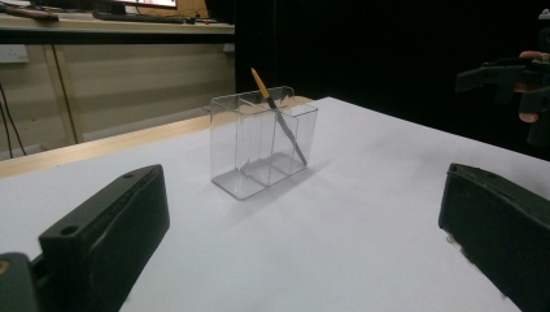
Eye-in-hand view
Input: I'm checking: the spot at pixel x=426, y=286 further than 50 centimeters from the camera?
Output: Nope
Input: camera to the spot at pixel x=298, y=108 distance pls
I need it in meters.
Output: 0.37 meters
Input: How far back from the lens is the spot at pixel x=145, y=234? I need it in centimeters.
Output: 7 centimeters
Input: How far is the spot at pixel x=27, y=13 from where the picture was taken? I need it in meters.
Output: 1.06 meters
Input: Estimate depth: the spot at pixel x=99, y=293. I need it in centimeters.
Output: 6 centimeters
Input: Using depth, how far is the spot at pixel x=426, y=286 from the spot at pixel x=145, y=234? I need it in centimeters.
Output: 24 centimeters
